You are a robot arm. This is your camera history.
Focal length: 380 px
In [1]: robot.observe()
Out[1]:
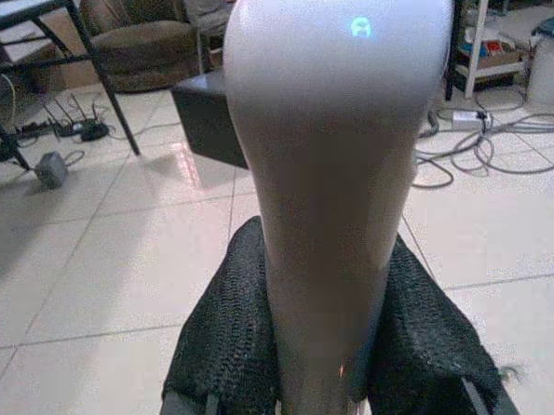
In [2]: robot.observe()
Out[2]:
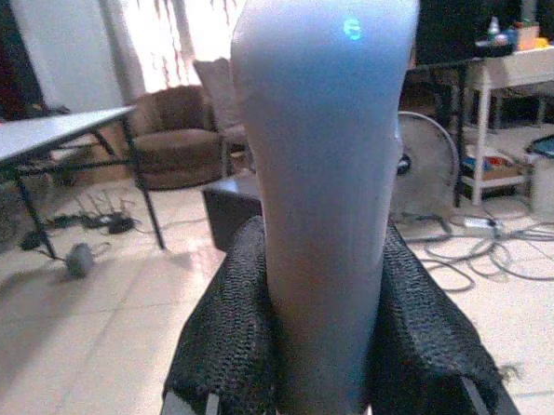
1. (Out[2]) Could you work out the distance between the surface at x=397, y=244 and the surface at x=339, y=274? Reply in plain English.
Straight-line distance, the surface at x=397, y=244 to the surface at x=339, y=274: 0.9 in.
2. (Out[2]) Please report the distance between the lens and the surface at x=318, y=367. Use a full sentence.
Seen from the camera, the surface at x=318, y=367 lies at a depth of 2.5 in.
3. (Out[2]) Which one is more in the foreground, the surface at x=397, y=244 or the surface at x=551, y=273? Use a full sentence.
Weighing the surface at x=397, y=244 against the surface at x=551, y=273 for camera distance, the nearer is the surface at x=397, y=244.
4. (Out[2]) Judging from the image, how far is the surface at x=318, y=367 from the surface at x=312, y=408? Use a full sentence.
The surface at x=318, y=367 and the surface at x=312, y=408 sit about 0.4 in from each other.
